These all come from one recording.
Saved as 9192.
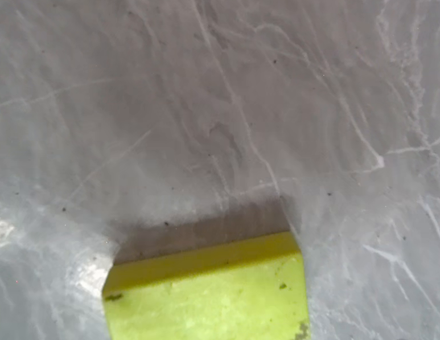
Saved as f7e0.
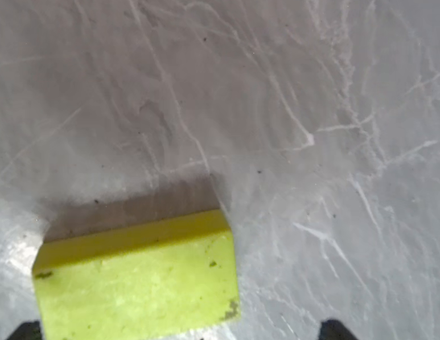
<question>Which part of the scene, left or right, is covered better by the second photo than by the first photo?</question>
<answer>right</answer>
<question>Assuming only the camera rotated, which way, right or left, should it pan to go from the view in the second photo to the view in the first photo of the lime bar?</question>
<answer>left</answer>
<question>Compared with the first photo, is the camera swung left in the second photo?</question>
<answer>no</answer>
